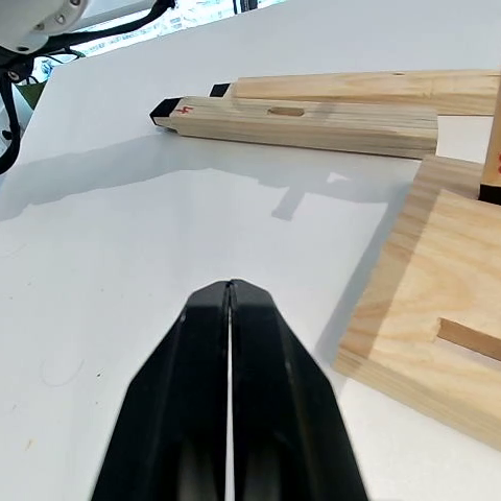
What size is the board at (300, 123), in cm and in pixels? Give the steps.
Real span ≈ 24.3 cm
Edges: (151, 113), (437, 133)
Apparent span = √((437 - 151)² + (133 - 113)²) = 287 px
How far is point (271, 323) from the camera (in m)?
0.072
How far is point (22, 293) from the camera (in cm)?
23.7
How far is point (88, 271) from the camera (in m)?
0.236
